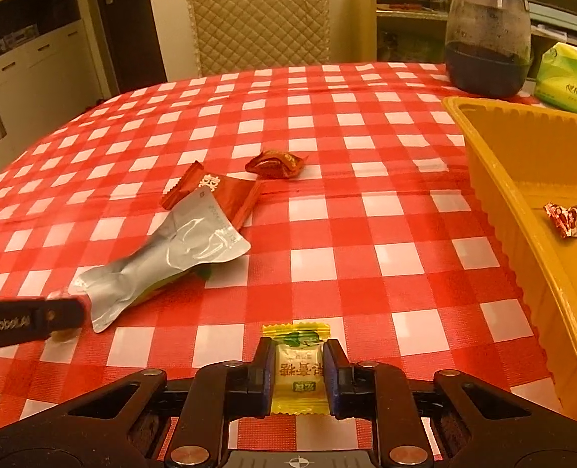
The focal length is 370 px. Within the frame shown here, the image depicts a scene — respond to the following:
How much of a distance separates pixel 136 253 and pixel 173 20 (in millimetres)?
1317

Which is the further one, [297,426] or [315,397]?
[297,426]

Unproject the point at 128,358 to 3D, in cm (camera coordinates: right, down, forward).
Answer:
(-9.2, 7.0, 19.0)

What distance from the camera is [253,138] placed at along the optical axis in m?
0.378

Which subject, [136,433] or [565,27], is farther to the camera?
[565,27]

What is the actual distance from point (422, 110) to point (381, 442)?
414 mm

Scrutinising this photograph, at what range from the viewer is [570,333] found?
0.107 m

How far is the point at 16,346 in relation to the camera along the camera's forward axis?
0.200m

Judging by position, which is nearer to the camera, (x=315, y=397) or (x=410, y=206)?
(x=315, y=397)

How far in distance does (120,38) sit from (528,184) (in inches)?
129.06

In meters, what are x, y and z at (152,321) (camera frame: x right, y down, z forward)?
(-0.082, 0.052, 0.210)

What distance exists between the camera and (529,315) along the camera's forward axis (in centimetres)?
18.2

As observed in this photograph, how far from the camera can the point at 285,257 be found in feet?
0.787

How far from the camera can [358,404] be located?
0.087m

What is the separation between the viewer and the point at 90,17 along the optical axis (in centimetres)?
234.1

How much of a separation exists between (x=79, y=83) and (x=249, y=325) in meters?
3.032

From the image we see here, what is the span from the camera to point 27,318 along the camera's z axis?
0.131 meters
